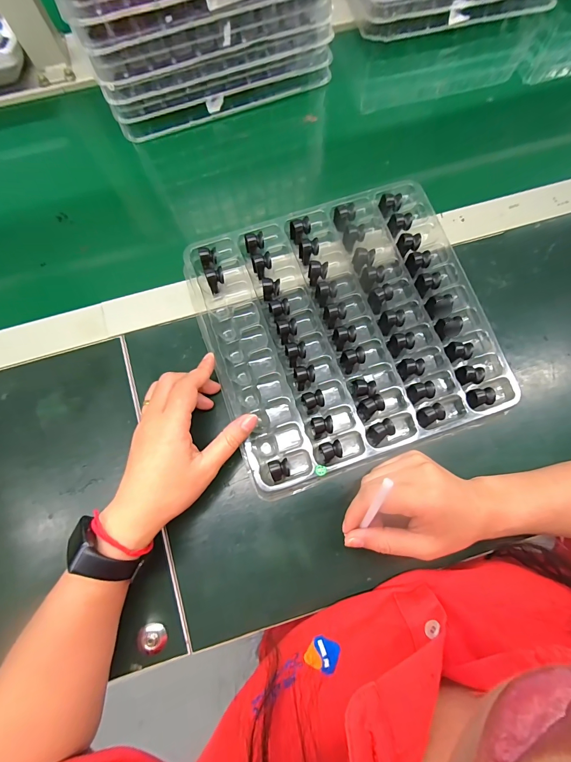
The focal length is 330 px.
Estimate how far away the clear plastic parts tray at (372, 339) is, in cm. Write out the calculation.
Opposite edges: (220, 382), (471, 285)
Physical size: about 26.2 cm
Apparent size = sqrt((471 - 220)^2 + (382 - 285)^2) = 269 px
Distance from the camera = focal length * physical size / apparent size = 330 * 26.2 / 269 = 32.1 cm
